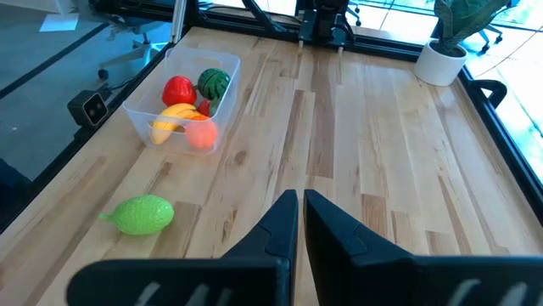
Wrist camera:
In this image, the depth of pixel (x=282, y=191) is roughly 42.8 centimetres.
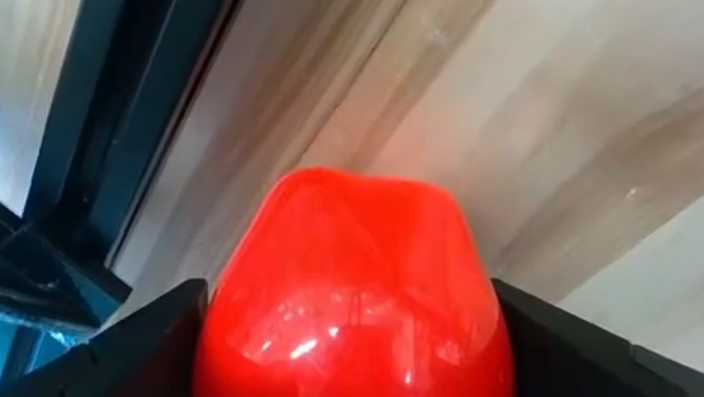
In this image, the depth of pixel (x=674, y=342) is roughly 12.8 centimetres.
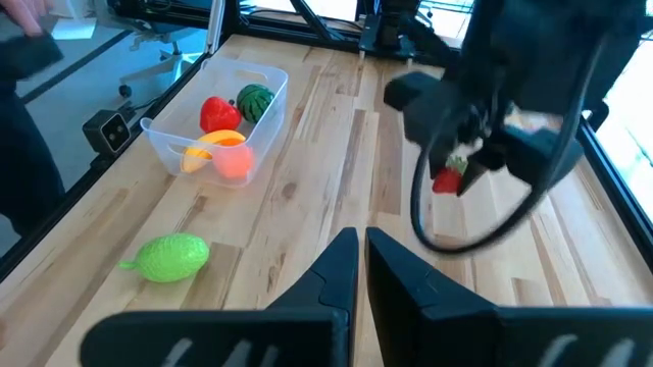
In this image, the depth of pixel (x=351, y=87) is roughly 66.8 centimetres.
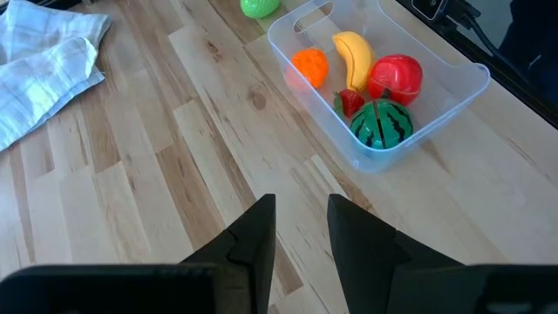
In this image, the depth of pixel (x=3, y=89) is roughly 40.8 centimetres.
